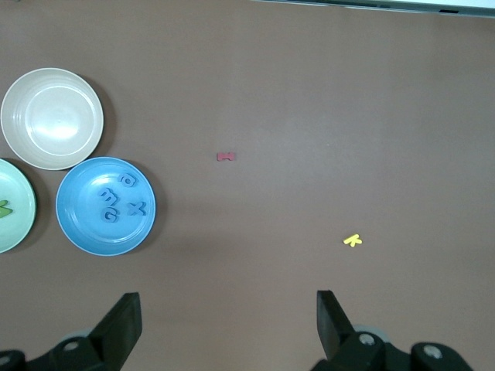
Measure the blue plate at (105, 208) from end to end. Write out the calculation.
Physical size: about 19.3 cm
Edge pixels: (56, 206), (155, 206)
Size in pixels = 155 - 56 = 99 px
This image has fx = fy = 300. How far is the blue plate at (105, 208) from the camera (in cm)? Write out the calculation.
Distance from the camera = focal length * physical size / size in pixels = 300 * 19.3 / 99 = 58.5 cm
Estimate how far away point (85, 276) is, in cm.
62.1
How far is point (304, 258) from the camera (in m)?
0.624
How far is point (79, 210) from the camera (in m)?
0.606
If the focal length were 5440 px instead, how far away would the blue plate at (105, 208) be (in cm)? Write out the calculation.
Distance from the camera = focal length * physical size / size in pixels = 5440 * 19.3 / 99 = 1060.5 cm
